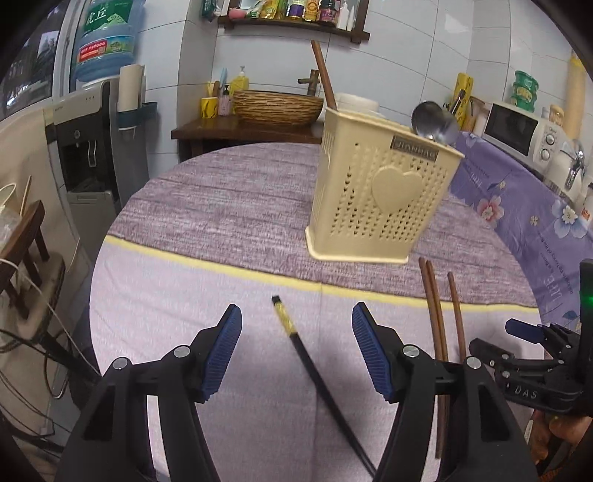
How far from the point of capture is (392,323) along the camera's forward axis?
19.8 cm

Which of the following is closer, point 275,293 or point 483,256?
point 275,293

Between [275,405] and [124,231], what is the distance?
0.271 meters

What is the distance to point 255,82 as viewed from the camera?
0.942 meters

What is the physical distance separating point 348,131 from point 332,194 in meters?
0.060

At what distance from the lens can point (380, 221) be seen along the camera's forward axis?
0.731 ft

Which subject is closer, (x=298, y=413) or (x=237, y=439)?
(x=237, y=439)

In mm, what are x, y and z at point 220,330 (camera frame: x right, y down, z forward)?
(-33, 35, 91)

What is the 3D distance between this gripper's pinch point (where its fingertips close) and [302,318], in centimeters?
6.7

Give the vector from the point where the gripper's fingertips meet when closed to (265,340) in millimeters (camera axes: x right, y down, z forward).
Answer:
(-25, 39, 40)

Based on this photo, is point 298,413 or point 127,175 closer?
point 298,413

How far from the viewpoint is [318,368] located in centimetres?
15.8

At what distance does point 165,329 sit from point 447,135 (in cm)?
33.8

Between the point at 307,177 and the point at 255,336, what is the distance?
332 millimetres

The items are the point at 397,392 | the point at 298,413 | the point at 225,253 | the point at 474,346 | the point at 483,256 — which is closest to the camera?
the point at 397,392

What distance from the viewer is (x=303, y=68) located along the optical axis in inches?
35.63

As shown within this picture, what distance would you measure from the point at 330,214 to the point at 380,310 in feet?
0.349

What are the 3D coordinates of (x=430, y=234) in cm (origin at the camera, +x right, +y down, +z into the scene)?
(22.3, -2.4, 33.6)

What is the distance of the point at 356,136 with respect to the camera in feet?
0.526

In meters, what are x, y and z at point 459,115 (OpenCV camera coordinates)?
(0.869, -0.717, 0.826)

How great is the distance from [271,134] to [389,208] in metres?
0.660

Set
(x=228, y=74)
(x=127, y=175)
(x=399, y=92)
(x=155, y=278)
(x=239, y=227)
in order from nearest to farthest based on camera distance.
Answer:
(x=155, y=278) < (x=239, y=227) < (x=127, y=175) < (x=228, y=74) < (x=399, y=92)

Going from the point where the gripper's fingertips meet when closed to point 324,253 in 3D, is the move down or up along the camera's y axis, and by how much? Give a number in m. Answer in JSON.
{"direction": "up", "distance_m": 0.030}

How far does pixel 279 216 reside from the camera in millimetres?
306

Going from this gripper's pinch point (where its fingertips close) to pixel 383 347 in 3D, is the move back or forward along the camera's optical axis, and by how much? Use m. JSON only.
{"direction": "back", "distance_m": 0.051}

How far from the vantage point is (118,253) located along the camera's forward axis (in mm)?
208

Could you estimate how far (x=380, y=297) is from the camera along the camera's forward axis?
0.222 m
